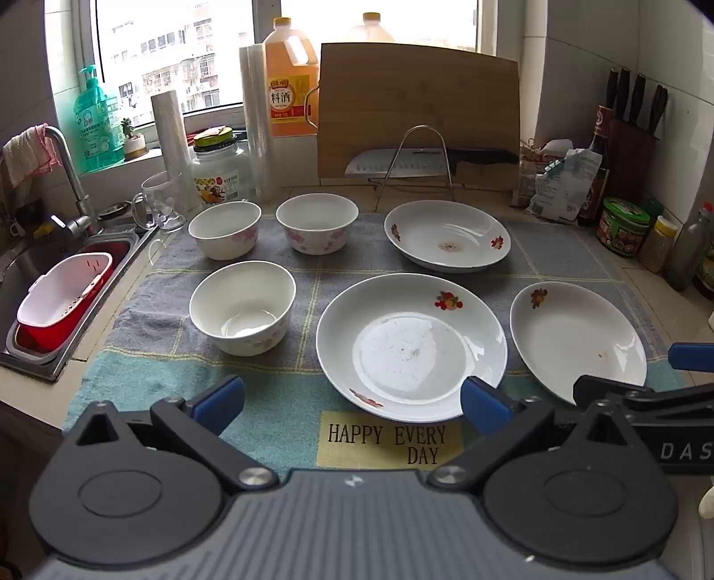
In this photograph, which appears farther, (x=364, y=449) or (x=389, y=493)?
(x=364, y=449)

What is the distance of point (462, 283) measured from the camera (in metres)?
0.40

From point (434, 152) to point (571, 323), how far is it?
13.16 inches

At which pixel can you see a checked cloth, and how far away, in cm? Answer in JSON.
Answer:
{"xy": [277, 379], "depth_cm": 29.5}

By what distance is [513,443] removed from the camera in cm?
6.8

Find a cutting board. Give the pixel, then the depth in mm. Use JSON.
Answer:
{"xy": [420, 116], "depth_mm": 484}

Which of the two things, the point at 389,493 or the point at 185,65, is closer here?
the point at 389,493

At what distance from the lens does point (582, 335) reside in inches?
12.70

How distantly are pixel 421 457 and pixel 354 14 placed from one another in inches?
29.23

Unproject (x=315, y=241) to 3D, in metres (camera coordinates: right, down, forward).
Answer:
(-0.048, -0.070, 0.411)

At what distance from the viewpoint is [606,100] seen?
1.356 feet

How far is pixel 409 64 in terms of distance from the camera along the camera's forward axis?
45.1 cm

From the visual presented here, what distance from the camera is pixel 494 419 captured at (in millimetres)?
102

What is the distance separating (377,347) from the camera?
1.038ft

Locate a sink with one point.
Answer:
[27, 277]

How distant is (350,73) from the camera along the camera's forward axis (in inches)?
18.21

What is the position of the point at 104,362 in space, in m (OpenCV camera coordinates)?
(-0.284, 0.074, 0.295)

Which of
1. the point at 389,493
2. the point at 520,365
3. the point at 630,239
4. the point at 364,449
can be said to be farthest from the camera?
the point at 630,239

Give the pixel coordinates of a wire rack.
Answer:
(447, 165)

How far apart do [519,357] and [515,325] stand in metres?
0.03

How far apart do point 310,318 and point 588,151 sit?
1.805 ft
